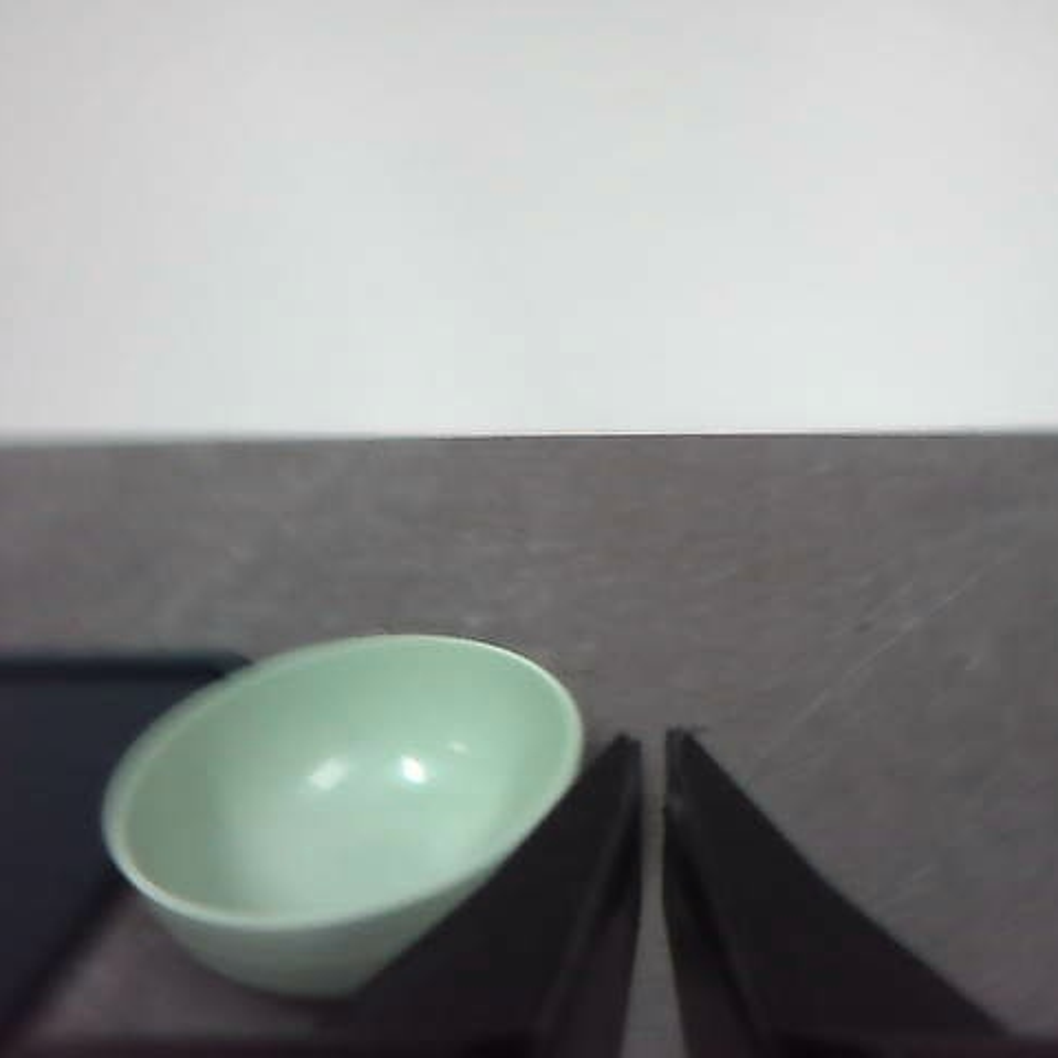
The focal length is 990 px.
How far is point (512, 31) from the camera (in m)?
0.641
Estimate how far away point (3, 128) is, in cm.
68.2
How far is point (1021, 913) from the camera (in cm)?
31.0
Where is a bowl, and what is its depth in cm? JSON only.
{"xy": [325, 799], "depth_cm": 36.5}
